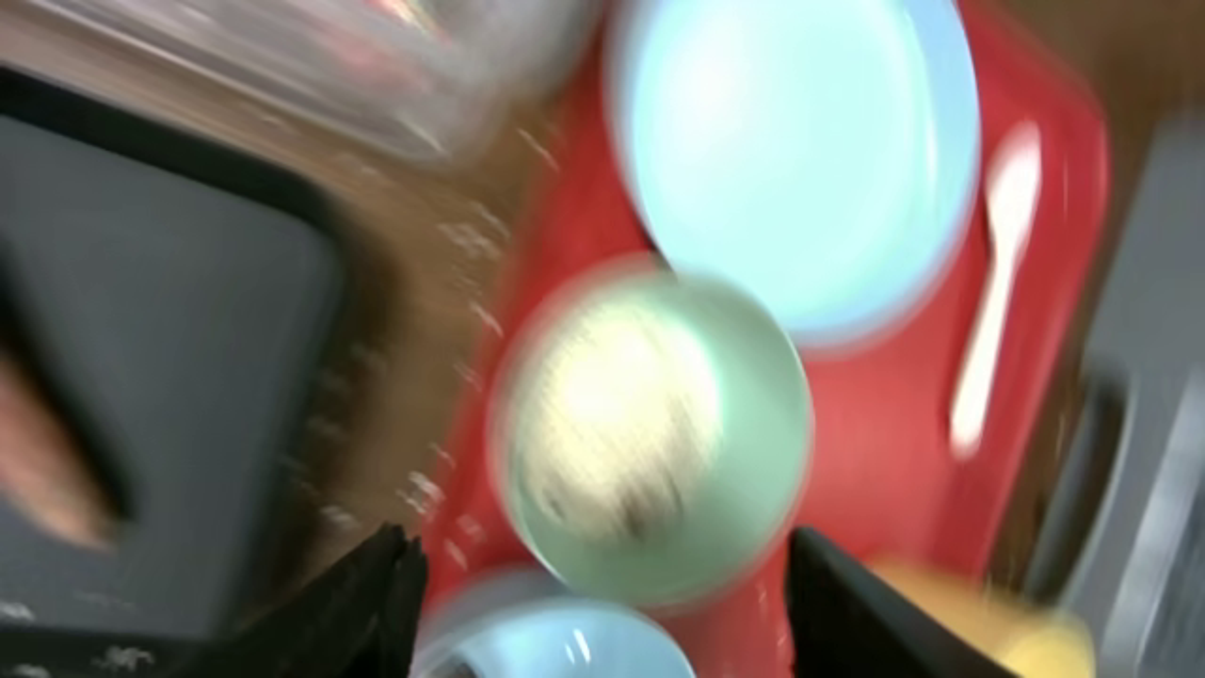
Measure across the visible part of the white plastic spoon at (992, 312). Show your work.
Actual size ≈ 18.3 cm
Edge pixels: (971, 454), (1022, 123)
Size in pixels = √((1022 - 971)² + (454 - 123)²) = 335 px
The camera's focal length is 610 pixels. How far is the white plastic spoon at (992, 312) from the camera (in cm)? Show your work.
Depth = focal length · actual size / size in pixels = 610 · 18.3 / 335 = 33.3 cm
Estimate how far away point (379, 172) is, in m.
0.214
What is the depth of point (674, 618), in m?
0.276
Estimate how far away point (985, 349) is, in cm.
32.5
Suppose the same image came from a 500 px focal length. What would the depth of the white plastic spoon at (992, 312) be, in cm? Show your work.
Depth = focal length · actual size / size in pixels = 500 · 18.3 / 335 = 27.3 cm
